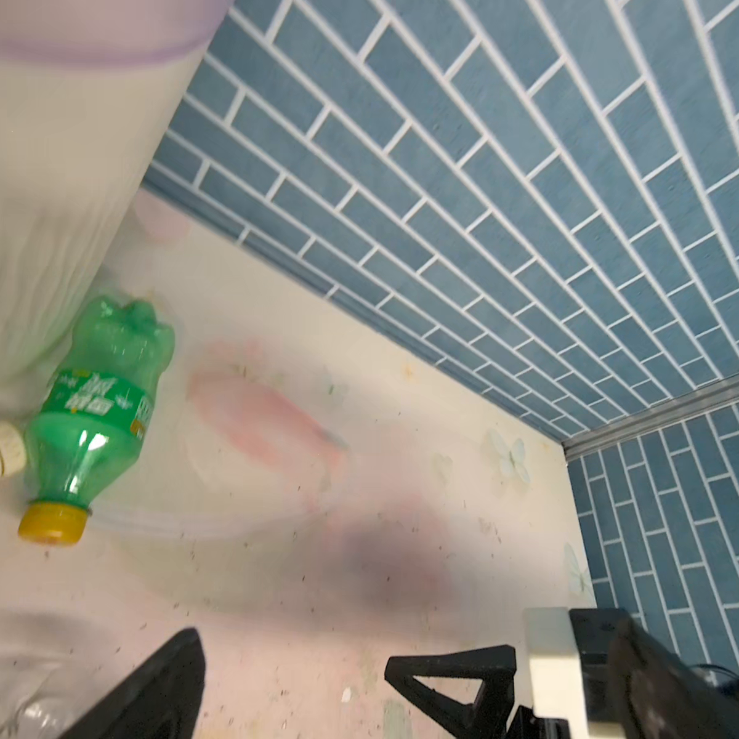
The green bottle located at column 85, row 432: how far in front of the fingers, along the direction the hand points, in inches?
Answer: 6 inches more.
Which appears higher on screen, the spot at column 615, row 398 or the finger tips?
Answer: The spot at column 615, row 398 is higher in the photo.
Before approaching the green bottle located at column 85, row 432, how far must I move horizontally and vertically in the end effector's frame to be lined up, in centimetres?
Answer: The gripper should go 19 centimetres left and 4 centimetres down.
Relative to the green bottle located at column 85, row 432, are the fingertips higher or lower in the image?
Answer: In the image, the fingertips appear lower than the green bottle located at column 85, row 432.
